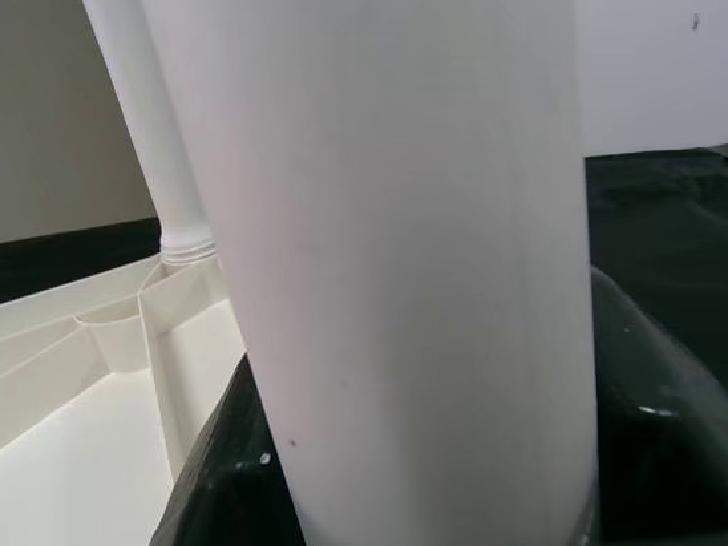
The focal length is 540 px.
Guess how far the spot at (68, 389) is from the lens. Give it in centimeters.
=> Close to 25.3 cm.
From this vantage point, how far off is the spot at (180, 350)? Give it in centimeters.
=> Depth: 28.1 cm.
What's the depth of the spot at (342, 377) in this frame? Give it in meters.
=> That's 0.054 m.
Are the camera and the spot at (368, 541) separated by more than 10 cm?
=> No.
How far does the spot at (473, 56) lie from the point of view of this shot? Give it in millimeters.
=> About 52 mm from the camera.
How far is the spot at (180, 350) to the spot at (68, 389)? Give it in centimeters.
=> Somewhere around 5.2 cm.
